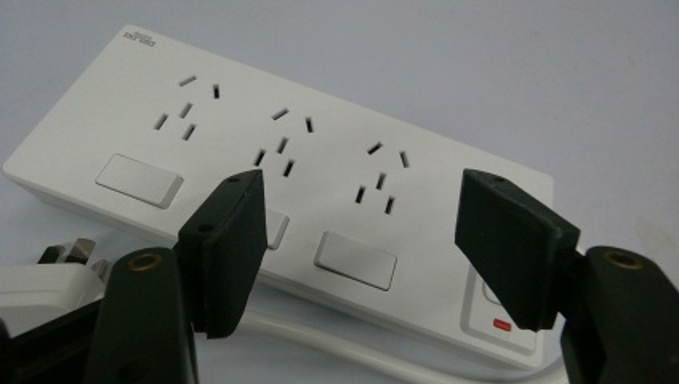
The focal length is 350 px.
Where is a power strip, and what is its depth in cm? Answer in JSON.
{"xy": [170, 119], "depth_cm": 14.6}
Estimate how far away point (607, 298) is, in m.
0.061
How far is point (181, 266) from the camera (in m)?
0.070
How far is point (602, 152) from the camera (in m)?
0.198
